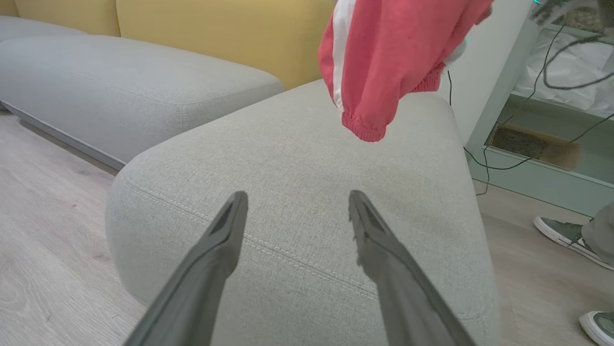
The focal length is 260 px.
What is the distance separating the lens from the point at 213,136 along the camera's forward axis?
451 mm

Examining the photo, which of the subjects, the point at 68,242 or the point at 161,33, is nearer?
the point at 68,242

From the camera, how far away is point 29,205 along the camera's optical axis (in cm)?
71.3

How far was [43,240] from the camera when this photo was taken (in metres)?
0.626

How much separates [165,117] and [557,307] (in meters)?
1.174

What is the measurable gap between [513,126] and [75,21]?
2.485 meters

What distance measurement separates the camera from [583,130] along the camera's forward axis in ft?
3.488

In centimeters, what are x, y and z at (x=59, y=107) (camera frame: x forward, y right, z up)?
(82.8, -83.5, 21.9)

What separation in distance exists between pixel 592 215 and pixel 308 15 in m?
1.541

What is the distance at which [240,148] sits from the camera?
41.7 centimetres

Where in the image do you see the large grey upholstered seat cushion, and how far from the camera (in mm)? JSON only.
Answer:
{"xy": [312, 159], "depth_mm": 417}

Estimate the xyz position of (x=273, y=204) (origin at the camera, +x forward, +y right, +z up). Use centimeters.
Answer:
(32.9, -4.2, -3.9)

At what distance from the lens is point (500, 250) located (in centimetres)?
86.8

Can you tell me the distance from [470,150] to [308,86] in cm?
90.5

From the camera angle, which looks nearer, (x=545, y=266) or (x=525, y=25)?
(x=545, y=266)

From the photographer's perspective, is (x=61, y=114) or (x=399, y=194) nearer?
(x=399, y=194)

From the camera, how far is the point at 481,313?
25.8 cm

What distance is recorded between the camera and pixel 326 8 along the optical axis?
1.035 meters
